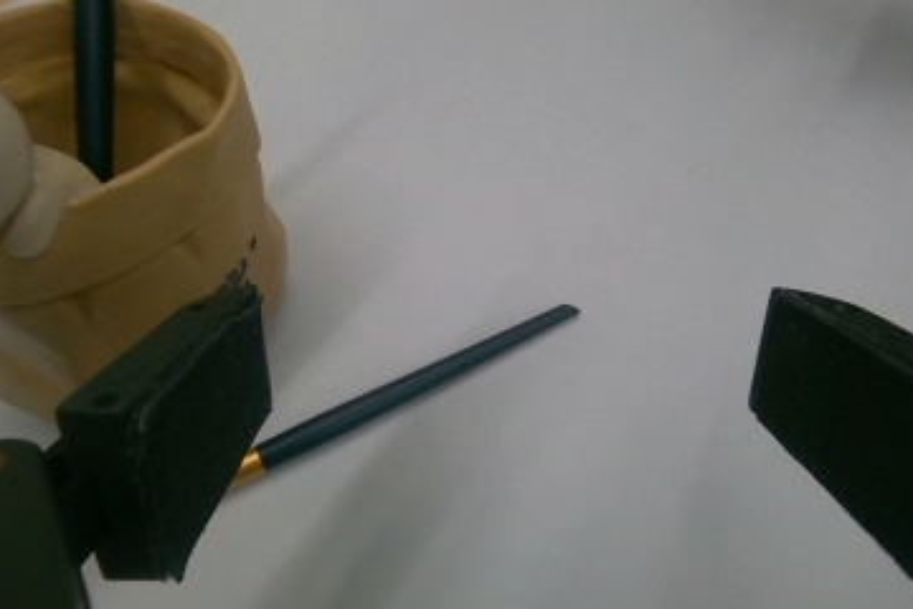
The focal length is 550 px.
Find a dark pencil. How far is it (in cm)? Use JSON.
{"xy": [417, 386], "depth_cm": 16.4}
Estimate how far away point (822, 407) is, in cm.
8.2
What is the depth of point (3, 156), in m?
0.081
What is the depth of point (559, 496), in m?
0.155
